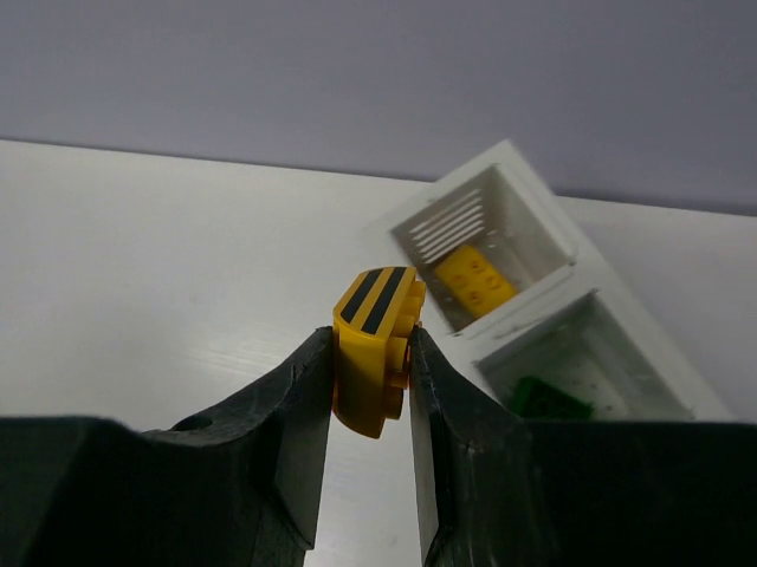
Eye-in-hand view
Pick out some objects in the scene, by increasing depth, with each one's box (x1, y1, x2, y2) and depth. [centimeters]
1. green toy brick: [509, 376, 593, 421]; 31.8 cm
2. white plastic bin: [368, 142, 732, 419]; 33.8 cm

